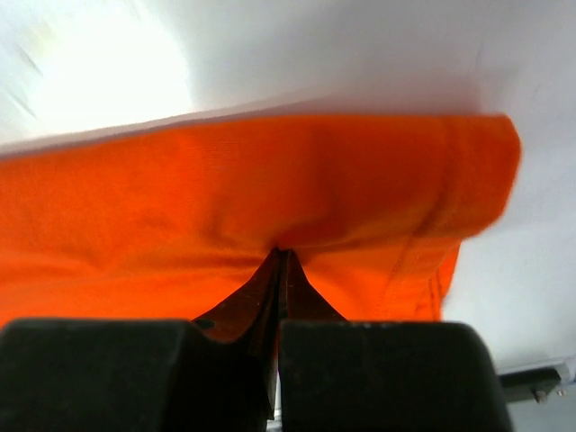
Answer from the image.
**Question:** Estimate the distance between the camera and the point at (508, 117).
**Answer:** 10.6 centimeters

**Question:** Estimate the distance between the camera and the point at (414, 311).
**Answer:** 18.7 centimeters

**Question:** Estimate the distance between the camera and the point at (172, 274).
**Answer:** 14.9 centimeters

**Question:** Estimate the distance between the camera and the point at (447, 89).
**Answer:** 9.7 centimeters

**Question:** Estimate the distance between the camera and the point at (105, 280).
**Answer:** 15.1 centimeters

